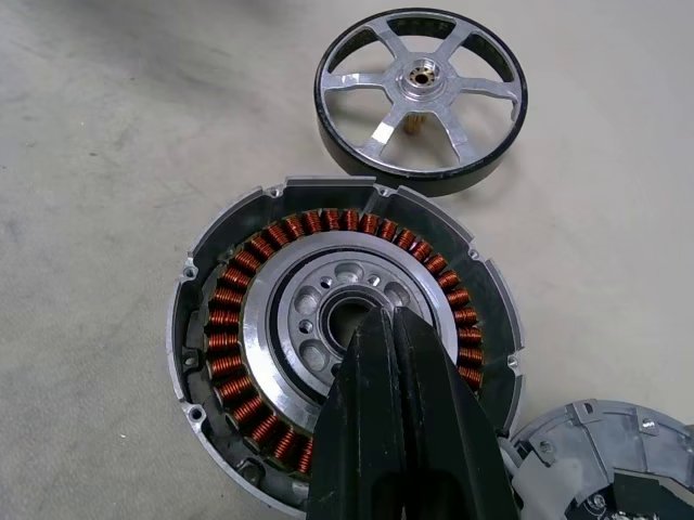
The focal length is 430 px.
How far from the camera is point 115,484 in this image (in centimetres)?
10.1

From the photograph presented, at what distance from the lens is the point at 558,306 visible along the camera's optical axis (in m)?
0.147

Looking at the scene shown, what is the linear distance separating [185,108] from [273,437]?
0.404 ft

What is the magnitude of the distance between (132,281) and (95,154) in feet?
0.162

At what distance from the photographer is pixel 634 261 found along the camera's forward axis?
0.166 m

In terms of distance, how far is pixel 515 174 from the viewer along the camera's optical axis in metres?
0.172

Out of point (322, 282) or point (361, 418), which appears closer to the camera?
point (361, 418)

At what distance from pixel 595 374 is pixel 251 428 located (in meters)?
0.110

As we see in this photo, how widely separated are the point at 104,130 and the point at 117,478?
11.1 centimetres

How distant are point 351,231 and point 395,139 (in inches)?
2.69

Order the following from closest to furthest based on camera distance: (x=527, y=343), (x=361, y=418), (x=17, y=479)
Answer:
1. (x=361, y=418)
2. (x=17, y=479)
3. (x=527, y=343)

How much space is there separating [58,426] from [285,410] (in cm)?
5.8

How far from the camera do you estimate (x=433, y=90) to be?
0.154 meters

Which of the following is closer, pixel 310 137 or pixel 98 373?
pixel 98 373

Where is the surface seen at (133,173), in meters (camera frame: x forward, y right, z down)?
(0.141, -0.069, -0.028)

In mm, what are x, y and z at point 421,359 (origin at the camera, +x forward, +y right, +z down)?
(75, 14, 18)

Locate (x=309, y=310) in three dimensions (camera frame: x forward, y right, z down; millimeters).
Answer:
(110, -8, 13)

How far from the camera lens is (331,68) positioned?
0.538ft

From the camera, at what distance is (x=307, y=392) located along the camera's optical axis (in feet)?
0.322

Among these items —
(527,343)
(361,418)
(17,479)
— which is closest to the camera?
(361,418)

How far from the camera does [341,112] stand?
0.568 ft

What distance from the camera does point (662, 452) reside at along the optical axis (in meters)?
0.105
